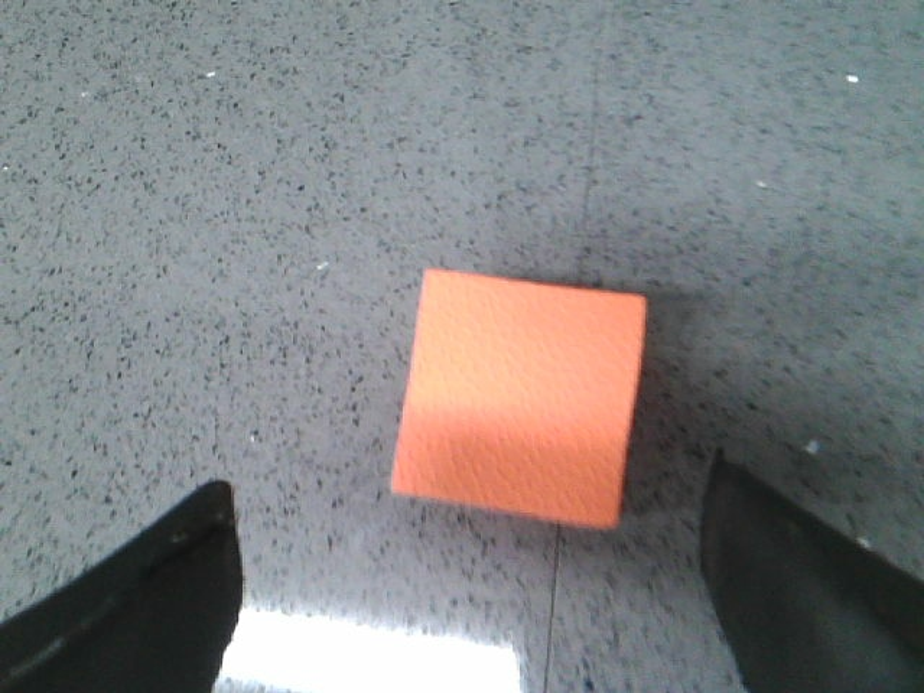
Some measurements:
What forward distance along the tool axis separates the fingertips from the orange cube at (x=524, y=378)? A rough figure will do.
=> 7 centimetres
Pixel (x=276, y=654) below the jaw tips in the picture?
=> yes
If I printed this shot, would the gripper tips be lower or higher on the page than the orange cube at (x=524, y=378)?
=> lower
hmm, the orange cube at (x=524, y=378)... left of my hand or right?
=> right
